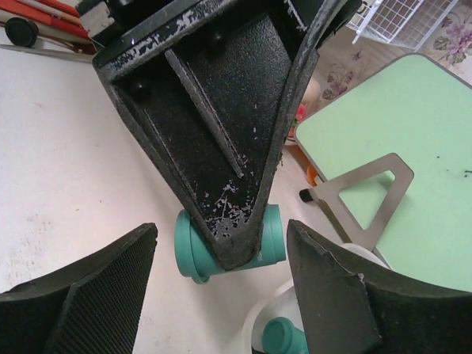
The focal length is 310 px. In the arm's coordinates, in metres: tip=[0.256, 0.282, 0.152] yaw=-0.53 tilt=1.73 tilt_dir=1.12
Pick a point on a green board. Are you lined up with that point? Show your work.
Green board: at (411, 111)
Spot straight below the gripper: (125, 346)
Offset right in the picture ≈ 0.294 m
Offset up in the picture ≈ 0.319 m
Picture right, in the arm's axes = (cos(yaw), sin(yaw)) = (cos(-0.53), sin(-0.53)) = (0.863, -0.506)
Picture up, in the arm's axes = (-sin(yaw), cos(yaw)) = (0.506, 0.863)
Move = offset right · picture right + offset up · picture up = 0.294 · (0.863, -0.506) + 0.319 · (0.506, 0.863) = (0.415, 0.127) m
Target = tip + move = (0.256, 0.282) + (0.415, 0.127) = (0.671, 0.409) m
Distance to move = √(0.415² + 0.127²) = 0.434 m
Lined up (within 0.02 m)? 0.434 ≥ 0.02, so no
